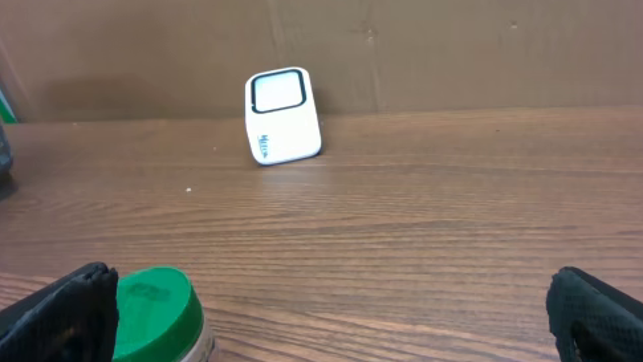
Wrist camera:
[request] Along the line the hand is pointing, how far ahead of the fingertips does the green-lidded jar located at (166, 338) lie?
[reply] 86 mm.
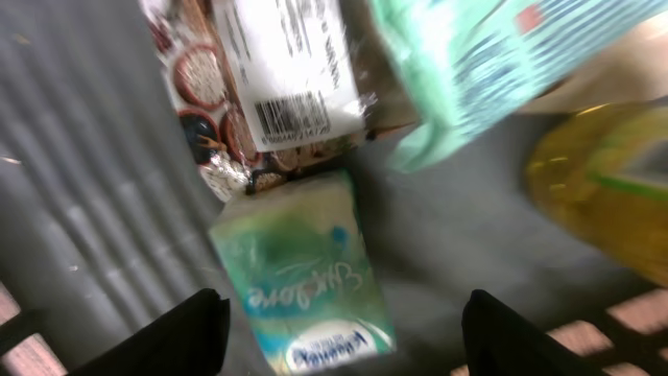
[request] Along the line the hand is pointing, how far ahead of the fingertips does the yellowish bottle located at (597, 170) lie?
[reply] 32 mm.
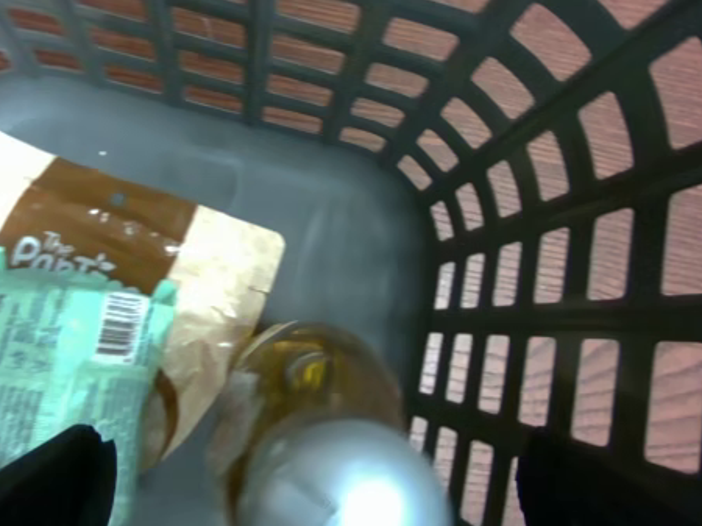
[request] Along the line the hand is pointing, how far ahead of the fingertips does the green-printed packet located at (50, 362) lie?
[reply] 81 mm.
